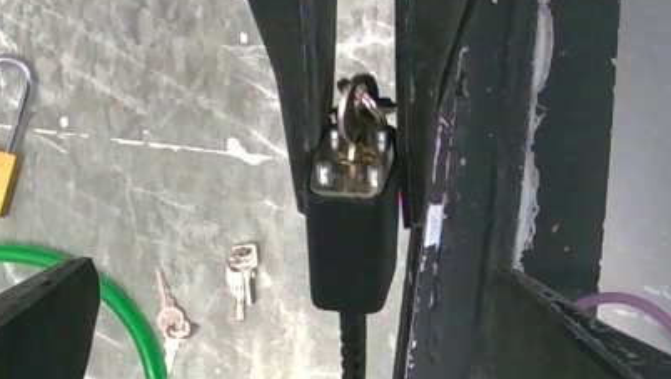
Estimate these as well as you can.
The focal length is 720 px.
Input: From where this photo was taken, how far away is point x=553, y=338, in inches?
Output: approx. 4.4 in
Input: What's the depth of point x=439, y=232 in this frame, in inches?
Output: approx. 19.4 in
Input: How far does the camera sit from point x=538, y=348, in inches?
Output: approx. 4.7 in
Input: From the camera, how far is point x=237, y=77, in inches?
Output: approx. 20.2 in
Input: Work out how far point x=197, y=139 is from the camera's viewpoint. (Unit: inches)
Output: approx. 20.1 in
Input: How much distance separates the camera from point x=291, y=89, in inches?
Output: approx. 6.0 in
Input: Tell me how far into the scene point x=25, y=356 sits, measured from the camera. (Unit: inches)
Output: approx. 4.4 in
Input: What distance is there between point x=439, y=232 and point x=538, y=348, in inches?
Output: approx. 14.8 in
